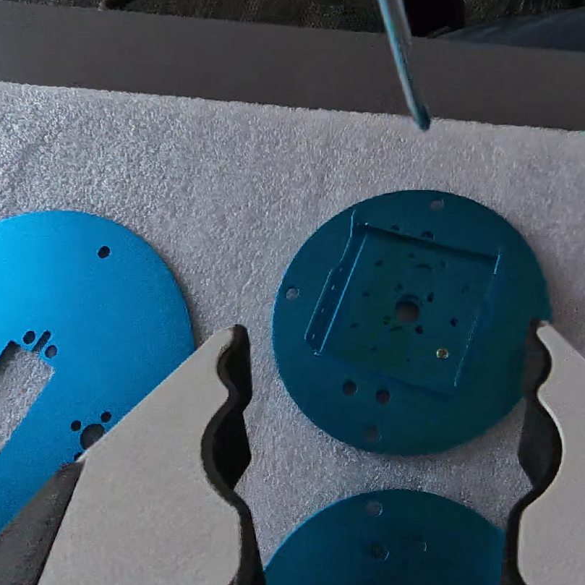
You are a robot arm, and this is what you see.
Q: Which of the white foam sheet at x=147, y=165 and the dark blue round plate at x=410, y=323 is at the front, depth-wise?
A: dark blue round plate
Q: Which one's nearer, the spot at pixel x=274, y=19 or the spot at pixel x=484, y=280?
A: spot at pixel x=484, y=280
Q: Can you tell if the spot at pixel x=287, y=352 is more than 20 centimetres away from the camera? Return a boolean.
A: false
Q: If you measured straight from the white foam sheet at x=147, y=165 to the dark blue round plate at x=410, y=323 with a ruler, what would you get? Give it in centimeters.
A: 11.1
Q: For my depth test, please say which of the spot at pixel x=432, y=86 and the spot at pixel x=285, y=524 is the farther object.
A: spot at pixel x=432, y=86
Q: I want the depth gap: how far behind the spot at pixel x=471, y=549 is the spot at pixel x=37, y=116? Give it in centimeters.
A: 10.9
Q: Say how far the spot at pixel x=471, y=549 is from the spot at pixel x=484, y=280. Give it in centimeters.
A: 7.4
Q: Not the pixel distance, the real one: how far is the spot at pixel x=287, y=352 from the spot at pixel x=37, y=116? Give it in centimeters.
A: 13.9
